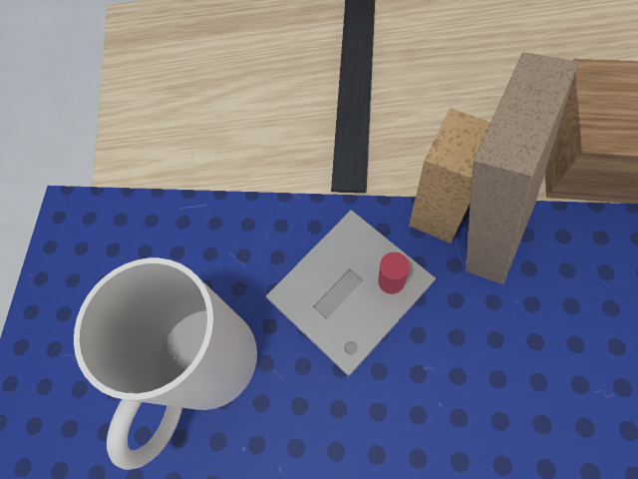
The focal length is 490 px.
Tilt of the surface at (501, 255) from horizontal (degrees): 90
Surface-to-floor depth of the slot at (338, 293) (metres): 0.004
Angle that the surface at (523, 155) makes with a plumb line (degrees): 80
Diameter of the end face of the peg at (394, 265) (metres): 0.020
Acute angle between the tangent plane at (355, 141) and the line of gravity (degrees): 90
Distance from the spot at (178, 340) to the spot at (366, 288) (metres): 0.143
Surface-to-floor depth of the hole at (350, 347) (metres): 0.004
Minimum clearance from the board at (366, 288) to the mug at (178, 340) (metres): 0.023
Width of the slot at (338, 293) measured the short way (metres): 0.013
